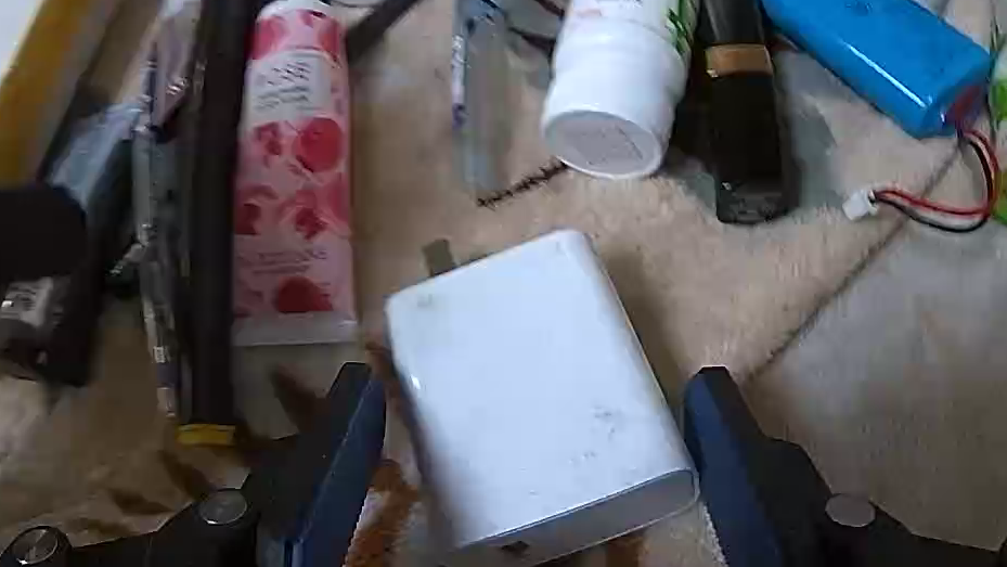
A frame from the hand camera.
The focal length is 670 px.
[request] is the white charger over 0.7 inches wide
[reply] Yep
